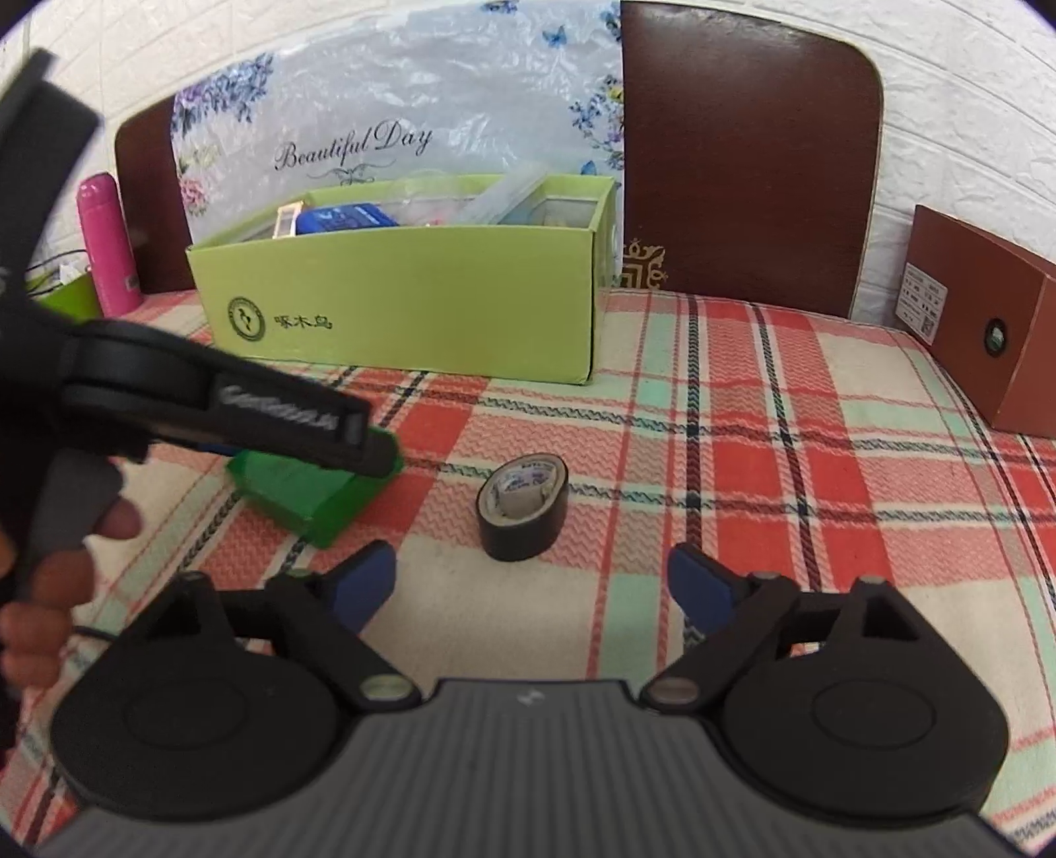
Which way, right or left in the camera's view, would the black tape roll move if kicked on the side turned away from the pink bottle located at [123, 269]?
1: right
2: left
2
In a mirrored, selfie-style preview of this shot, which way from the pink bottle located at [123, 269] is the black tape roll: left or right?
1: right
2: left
2
